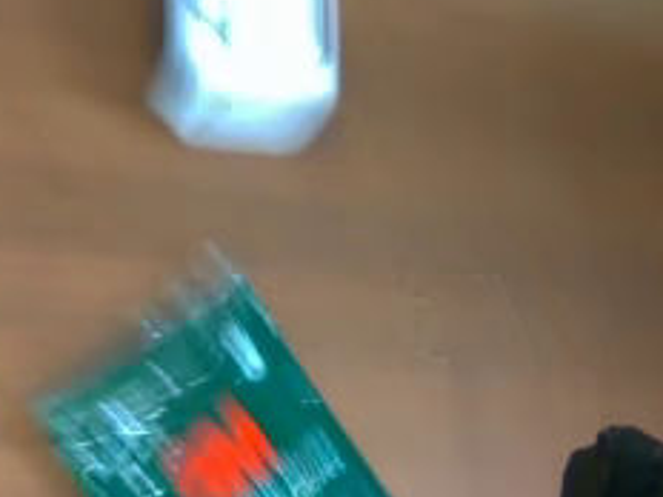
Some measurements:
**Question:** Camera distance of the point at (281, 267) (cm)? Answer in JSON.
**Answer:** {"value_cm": 54.2}

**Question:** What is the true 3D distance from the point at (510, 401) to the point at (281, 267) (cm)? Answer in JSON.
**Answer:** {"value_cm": 15.9}

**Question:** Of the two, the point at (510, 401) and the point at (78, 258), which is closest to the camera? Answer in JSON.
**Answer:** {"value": "point at (78, 258)"}

